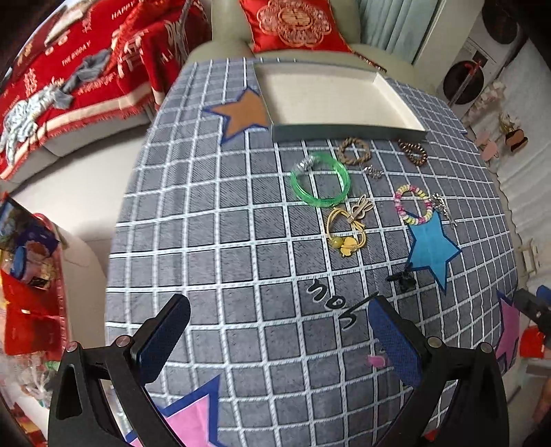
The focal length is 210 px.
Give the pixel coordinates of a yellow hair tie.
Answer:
(346, 234)

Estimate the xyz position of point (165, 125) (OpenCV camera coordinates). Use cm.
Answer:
(-18.4, -18.1, 28.0)

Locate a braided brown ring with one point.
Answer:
(354,161)

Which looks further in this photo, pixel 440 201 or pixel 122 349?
pixel 440 201

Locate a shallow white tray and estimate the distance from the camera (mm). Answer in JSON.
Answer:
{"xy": [395, 102], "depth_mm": 334}

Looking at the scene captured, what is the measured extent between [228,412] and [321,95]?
0.490m

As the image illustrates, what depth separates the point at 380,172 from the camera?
0.890ft

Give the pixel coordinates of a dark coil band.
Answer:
[413, 153]

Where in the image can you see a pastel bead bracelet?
(415, 218)

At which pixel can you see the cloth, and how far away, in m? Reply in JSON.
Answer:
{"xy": [206, 240], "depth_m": 0.226}

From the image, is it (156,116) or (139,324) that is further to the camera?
(156,116)

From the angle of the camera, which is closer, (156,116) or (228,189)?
(228,189)

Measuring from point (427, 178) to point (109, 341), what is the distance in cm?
51.8

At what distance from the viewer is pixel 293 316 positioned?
8.06 inches

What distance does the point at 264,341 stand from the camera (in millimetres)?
195

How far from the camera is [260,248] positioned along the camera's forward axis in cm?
22.6

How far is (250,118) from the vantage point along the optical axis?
0.957ft

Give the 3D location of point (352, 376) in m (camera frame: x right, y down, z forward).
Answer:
(0.081, 0.154, 0.184)

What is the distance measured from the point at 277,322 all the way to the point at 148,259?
0.534 feet

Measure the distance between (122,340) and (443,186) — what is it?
0.435 metres

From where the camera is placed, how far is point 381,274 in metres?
0.224

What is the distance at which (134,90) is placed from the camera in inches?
21.63

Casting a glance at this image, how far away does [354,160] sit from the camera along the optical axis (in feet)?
0.877
